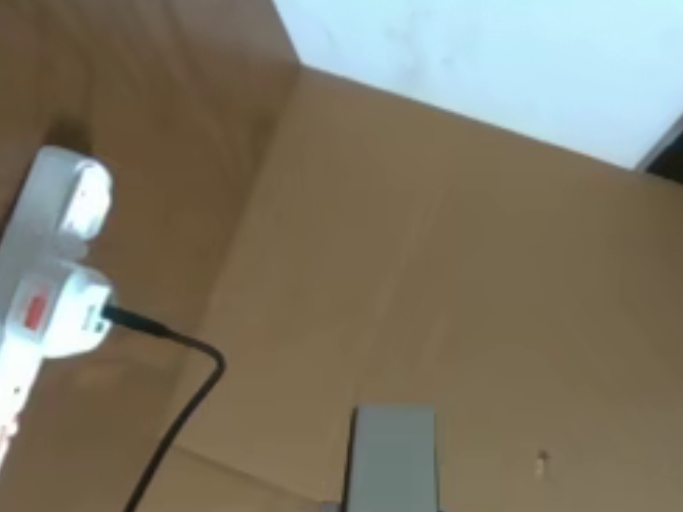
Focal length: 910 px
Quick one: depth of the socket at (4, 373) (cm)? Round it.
50
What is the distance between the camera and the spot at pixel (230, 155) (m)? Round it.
0.84
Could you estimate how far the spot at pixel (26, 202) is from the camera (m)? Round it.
0.50
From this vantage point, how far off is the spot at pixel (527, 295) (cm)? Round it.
88
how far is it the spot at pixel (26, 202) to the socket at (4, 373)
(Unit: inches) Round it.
4
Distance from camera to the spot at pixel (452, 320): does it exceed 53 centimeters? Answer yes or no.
Yes
